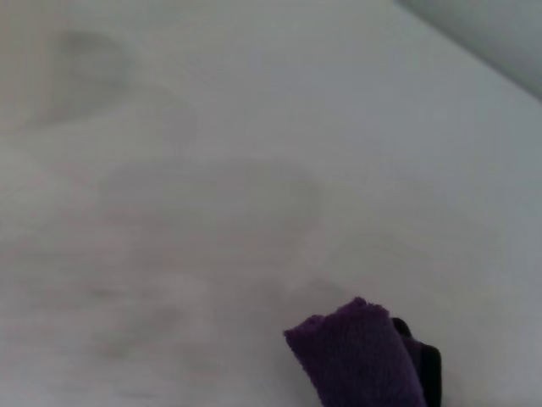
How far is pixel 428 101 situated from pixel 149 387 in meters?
0.221

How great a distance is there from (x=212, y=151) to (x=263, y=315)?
8.9 cm

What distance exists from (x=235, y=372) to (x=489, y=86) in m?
0.236

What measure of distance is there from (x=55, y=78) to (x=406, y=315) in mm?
213

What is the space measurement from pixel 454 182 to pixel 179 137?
0.151m

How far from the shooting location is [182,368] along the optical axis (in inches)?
8.37

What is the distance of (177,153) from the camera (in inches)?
10.26

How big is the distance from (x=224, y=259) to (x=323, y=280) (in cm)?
4.7

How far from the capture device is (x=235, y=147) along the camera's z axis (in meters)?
0.269

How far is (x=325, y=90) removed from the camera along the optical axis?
0.298 metres

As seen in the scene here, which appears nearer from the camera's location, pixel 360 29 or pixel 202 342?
pixel 202 342

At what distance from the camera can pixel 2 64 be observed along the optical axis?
27.0 centimetres

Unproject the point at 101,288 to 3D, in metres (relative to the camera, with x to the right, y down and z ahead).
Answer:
(-0.075, 0.036, 0.222)

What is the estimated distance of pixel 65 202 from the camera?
0.238 m

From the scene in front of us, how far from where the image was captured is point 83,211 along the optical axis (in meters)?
0.237

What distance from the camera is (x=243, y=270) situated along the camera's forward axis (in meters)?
0.237

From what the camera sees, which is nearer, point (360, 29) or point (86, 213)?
point (86, 213)

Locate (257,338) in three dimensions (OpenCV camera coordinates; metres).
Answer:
(-0.008, 0.058, 0.224)

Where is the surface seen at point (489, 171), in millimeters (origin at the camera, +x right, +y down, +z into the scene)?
(120, -19, 292)

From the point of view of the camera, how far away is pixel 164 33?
11.73 inches
